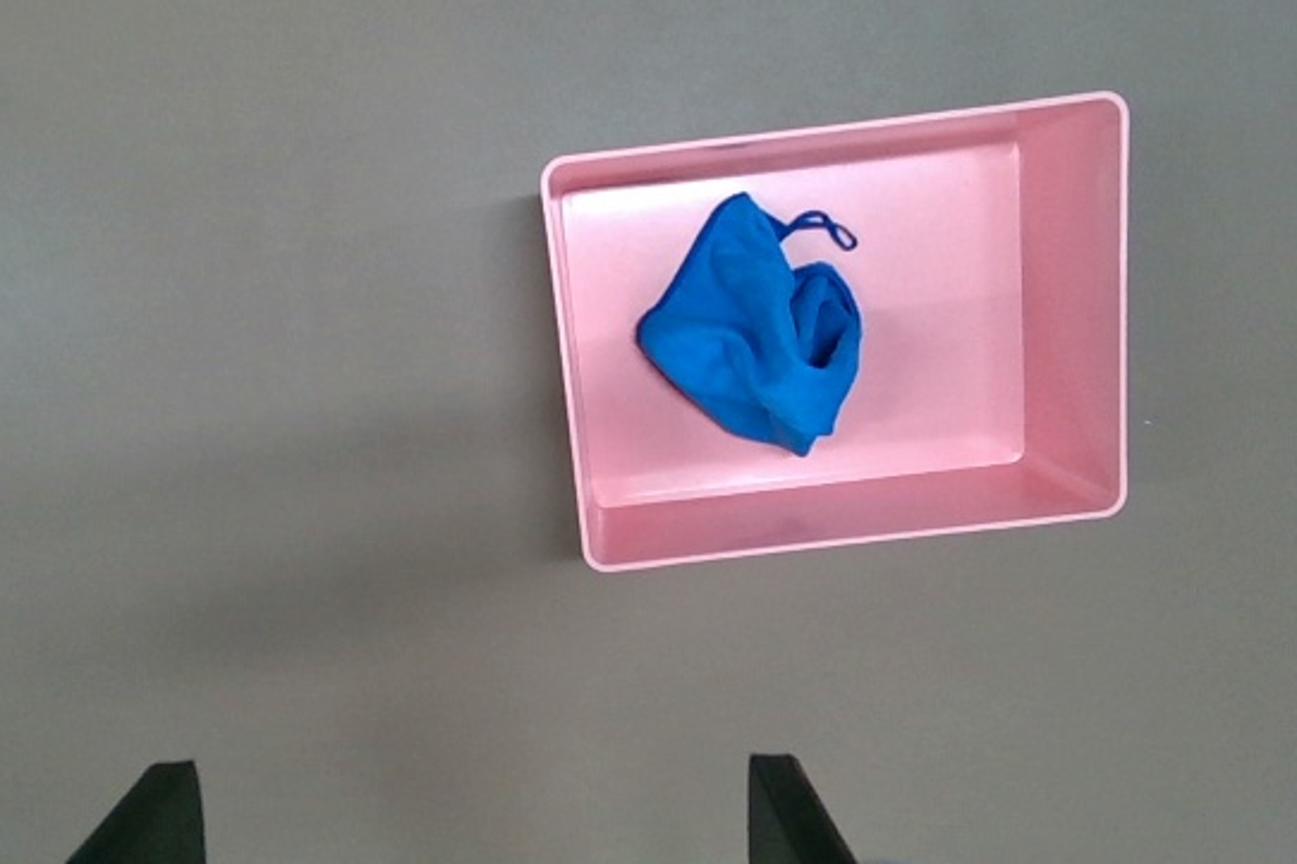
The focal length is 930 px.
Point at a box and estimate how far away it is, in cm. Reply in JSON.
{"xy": [987, 410], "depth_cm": 63.1}
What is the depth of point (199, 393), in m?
0.637
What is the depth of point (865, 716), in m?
0.674
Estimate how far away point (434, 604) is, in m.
0.664
